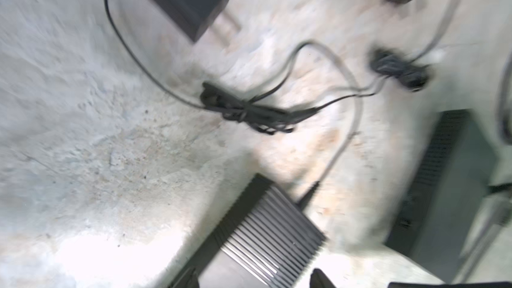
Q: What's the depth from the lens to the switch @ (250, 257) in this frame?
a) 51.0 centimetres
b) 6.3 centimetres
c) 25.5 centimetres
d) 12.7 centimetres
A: d
